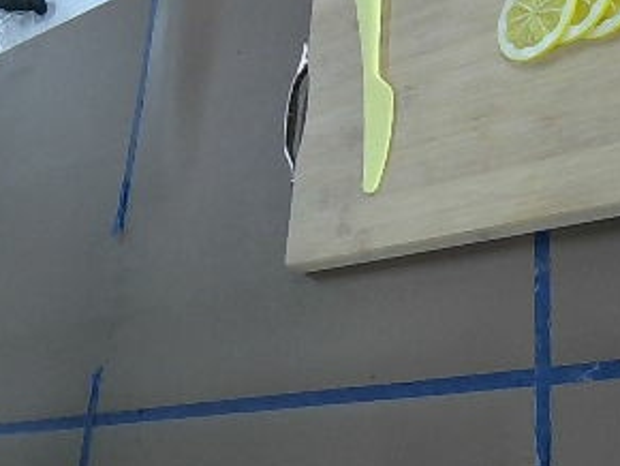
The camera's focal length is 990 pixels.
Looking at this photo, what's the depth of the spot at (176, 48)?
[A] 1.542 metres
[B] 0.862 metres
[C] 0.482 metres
B
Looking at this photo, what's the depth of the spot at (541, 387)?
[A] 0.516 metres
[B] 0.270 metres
A
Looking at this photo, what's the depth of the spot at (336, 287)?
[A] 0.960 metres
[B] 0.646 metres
B
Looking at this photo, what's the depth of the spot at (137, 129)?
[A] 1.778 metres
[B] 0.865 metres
B
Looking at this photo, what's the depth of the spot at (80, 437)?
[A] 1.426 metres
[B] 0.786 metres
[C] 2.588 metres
B
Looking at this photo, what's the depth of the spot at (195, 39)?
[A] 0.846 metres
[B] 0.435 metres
A
